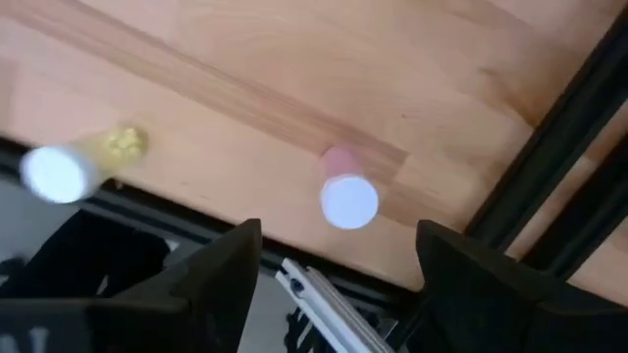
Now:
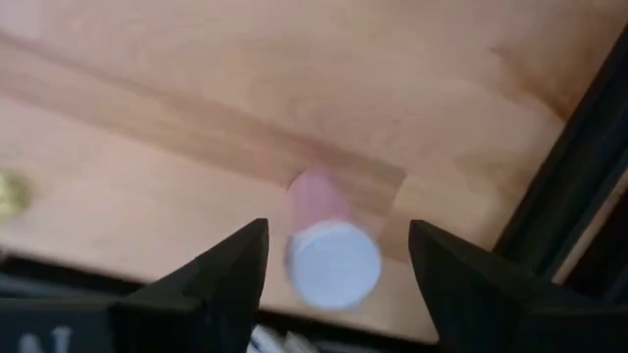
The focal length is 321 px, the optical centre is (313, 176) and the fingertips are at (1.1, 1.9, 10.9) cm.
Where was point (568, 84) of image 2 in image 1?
[539, 100]
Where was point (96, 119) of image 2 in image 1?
[199, 97]
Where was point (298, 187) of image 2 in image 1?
[329, 156]
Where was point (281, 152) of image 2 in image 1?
[319, 131]
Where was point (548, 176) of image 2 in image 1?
[517, 168]
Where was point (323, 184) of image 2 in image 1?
[346, 156]
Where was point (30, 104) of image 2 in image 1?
[158, 83]
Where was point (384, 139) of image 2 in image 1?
[394, 129]
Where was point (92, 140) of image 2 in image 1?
[194, 111]
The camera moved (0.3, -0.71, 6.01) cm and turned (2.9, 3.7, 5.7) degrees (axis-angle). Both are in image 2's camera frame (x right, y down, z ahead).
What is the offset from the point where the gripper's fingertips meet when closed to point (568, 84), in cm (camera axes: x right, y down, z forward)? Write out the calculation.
Match in image 1: (539, 100)
Lens distortion: small
Without the rotation = (539, 100) rotated by (-2.9, -3.7, -5.7) degrees = (500, 100)
Shift in x = 500 - 568 = -68 px
Pixels from centre = 500 - 313 = 187 px
Depth = (focal length * move right - pixels from centre * move ahead) / shift = (321 * 0.3 - 187 * 6.01) / (-68) = (96.3 - 1123.87) / (-68) = -1027.57 / (-68) = 15.1 cm
Right of the camera ~ 12.2 cm
Down from the camera ~ -4.3 cm
From the fingertips = (right, down, depth) - fingertips = (12.2, -4.3, 15.1) - (1.1, 1.9, 10.9) = (11.1, -6.2, 4.2) cm
Is that point where the fingertips would close? no
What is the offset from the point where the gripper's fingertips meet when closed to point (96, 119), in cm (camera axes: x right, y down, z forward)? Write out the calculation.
Match in image 1: (199, 97)
Lens distortion: small
Without the rotation = (199, 97) rotated by (-2.9, -3.7, -5.7) degrees = (170, 125)
Shift in x = 170 - 96 = 74 px
Pixels from centre = 170 - 313 = -143 px
Depth = (focal length * move right - pixels from centre * move ahead) / shift = (321 * 0.3 - (-143) * 6.01) / 74 = (96.3 - (-859.43)) / 74 = 955.73 / 74 = 12.9 cm
Right of the camera = (x - centre x) * depth / focal length = (96 - 313) * 12.9 / 321 = -8.7 cm
Down from the camera = (y - centre y) * depth / focal length = (119 - 176) * 12.9 / 321 = -2.3 cm
From the fingertips = (right, down, depth) - fingertips = (-8.7, -2.3, 12.9) - (1.1, 1.9, 10.9) = (-9.8, -4.2, 2.0) cm
Is that point where the fingertips would close? no
